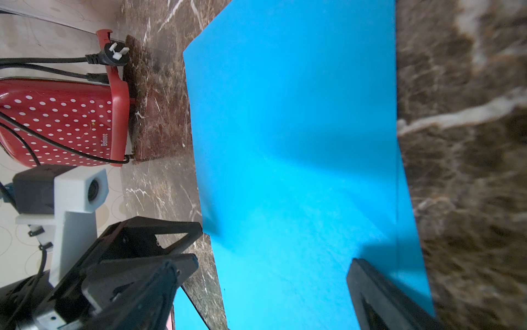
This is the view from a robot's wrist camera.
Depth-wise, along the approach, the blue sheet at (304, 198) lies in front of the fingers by 1 inch.
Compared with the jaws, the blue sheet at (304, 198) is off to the right.
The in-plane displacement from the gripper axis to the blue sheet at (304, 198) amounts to 1.0 inches to the right and 0.8 inches up.
